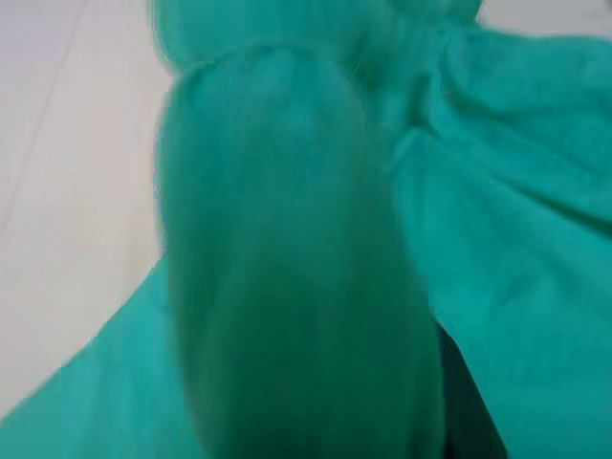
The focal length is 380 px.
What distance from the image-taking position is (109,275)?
19.4cm

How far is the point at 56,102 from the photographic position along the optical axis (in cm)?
27.3

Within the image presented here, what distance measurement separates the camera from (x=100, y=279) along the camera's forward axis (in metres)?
0.194

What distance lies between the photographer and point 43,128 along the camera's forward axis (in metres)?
0.261

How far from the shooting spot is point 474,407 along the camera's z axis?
0.209ft

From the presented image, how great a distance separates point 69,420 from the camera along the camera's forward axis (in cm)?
14.5

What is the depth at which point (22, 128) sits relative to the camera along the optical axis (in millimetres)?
266
